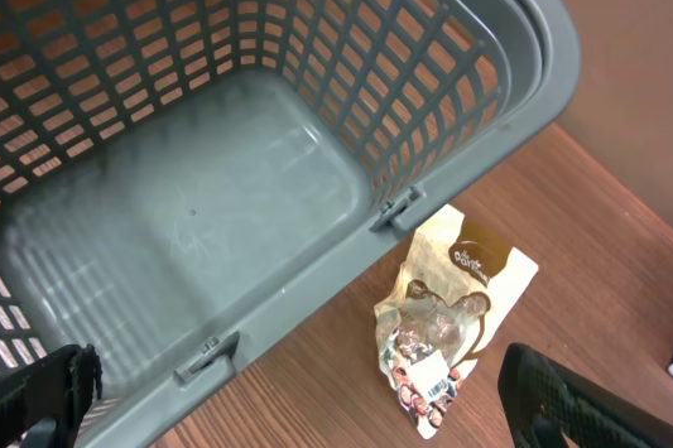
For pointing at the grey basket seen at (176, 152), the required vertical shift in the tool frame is down.
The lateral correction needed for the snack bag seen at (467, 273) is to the right.
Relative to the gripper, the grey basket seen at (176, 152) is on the left.
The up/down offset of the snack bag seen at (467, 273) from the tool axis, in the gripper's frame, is 17 centimeters down.
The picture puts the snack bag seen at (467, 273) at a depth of 43 centimeters.
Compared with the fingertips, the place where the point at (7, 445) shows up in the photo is lower.
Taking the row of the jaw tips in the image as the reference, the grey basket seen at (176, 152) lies above it.
